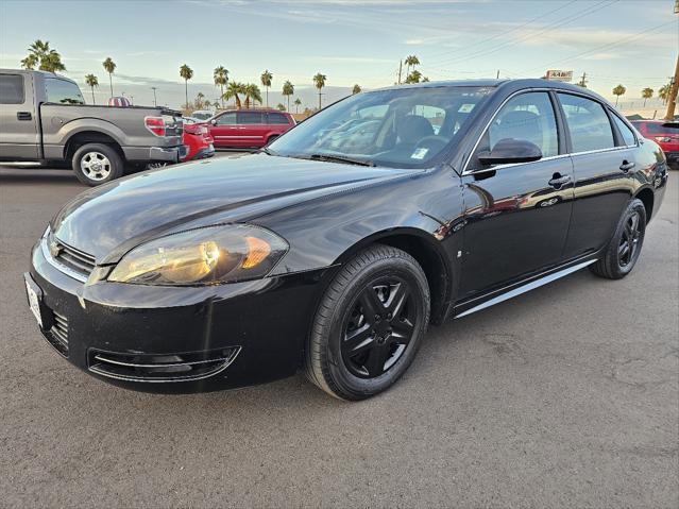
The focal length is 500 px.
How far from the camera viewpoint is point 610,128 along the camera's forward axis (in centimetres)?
403

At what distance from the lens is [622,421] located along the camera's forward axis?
2355 millimetres

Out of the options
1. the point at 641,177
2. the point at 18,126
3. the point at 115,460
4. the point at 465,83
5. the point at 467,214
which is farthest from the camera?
the point at 18,126

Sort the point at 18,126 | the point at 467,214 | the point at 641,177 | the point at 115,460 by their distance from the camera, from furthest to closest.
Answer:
the point at 18,126 → the point at 641,177 → the point at 467,214 → the point at 115,460

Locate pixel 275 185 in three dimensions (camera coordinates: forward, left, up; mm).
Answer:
(2414, 310, 335)

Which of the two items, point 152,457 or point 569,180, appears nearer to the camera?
point 152,457

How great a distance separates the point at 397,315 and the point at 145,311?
3.95 feet

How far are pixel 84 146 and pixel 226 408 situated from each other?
24.9 ft

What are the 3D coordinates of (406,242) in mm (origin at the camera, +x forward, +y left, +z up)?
(2516, -339, 59)

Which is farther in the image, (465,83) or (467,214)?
(465,83)

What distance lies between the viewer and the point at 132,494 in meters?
1.83

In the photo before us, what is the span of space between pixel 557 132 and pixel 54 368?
134 inches

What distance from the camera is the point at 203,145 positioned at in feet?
32.7

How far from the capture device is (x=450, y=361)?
2.88 meters

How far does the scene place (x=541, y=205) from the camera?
10.2ft

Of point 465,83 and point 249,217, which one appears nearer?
point 249,217

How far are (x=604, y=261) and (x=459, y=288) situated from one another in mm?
2205

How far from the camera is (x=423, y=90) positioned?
3.31 m

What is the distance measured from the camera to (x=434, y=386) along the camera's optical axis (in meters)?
2.62

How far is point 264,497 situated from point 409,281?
1174mm

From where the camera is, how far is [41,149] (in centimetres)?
836

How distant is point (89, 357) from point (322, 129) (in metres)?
2.20

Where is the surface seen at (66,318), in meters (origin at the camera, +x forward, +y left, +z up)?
(2.01, 1.11, -0.26)
